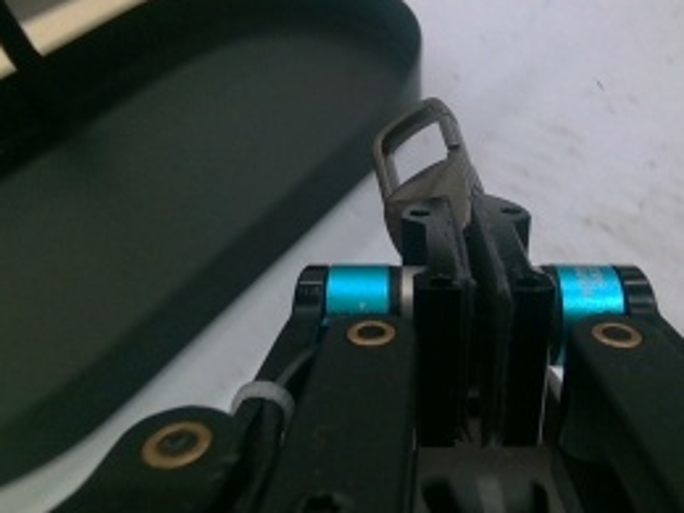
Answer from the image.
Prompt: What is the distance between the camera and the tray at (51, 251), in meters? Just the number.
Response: 0.244

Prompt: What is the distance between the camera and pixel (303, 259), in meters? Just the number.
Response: 0.228

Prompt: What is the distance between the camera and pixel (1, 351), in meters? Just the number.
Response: 0.218

